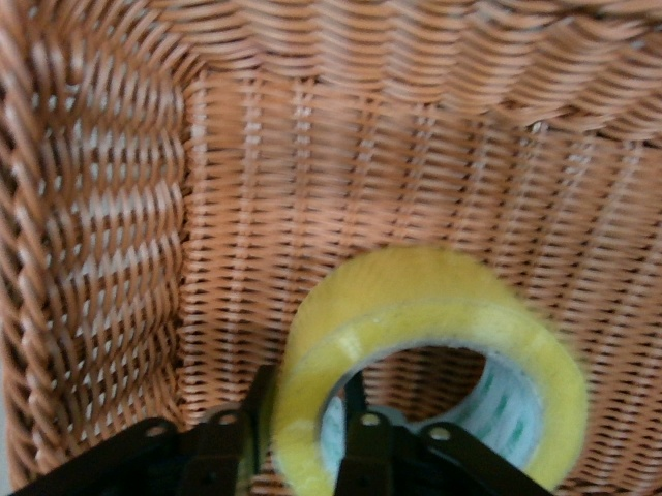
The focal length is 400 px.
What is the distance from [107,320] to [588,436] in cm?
23.6

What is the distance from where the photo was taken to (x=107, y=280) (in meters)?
0.142

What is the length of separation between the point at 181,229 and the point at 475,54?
13.0 cm

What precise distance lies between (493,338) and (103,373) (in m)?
0.142

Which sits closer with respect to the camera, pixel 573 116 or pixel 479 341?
pixel 479 341

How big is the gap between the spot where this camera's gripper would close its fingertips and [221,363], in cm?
5.1

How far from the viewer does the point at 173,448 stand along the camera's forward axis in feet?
0.358

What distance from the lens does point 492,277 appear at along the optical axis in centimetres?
16.8

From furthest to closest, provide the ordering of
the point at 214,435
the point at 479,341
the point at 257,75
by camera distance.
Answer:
the point at 257,75 → the point at 479,341 → the point at 214,435

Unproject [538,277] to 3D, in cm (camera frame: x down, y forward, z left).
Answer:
(1.1, 18.1, -9.3)

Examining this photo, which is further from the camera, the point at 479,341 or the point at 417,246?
the point at 417,246

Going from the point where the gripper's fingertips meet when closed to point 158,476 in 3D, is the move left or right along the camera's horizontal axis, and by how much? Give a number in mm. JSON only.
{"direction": "left", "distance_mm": 36}

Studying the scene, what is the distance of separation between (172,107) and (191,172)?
0.085 ft

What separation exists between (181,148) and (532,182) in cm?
14.5

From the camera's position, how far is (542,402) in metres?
0.138

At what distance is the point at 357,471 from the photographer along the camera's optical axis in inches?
3.52

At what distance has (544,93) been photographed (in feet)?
0.469

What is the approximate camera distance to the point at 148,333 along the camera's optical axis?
0.168 m

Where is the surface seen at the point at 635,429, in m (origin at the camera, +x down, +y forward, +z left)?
(0.092, 0.206, -0.156)

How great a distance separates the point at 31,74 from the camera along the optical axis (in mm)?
103

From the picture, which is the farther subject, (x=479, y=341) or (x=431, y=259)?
(x=431, y=259)

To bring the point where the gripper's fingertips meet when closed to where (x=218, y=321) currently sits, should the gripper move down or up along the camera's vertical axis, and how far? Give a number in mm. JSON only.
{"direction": "up", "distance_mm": 30}

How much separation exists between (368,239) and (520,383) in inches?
3.21

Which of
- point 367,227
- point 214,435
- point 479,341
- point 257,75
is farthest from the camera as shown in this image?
point 367,227

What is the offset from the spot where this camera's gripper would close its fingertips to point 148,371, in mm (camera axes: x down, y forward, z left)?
(-10, 9, 71)

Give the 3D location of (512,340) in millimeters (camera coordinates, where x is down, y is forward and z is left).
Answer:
(29, 131, -59)

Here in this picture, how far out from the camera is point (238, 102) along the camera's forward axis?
0.156 meters
